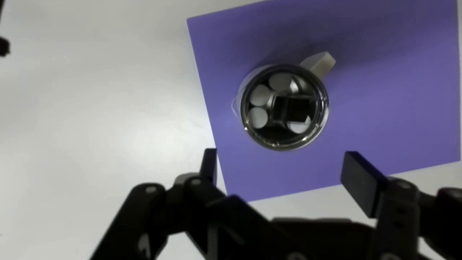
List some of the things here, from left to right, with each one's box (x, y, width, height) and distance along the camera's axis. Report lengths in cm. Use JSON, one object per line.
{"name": "purple paper sheet", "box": [187, 0, 274, 201], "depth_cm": 34.6}
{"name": "metal mug", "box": [235, 52, 100, 99], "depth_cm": 24.6}
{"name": "white cylinder", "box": [248, 107, 21, 22], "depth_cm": 26.2}
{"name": "white cylinder", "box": [250, 84, 23, 23], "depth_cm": 25.9}
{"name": "white cylinder", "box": [269, 72, 24, 20], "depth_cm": 25.4}
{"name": "white cylinder", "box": [287, 117, 24, 17], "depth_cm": 26.0}

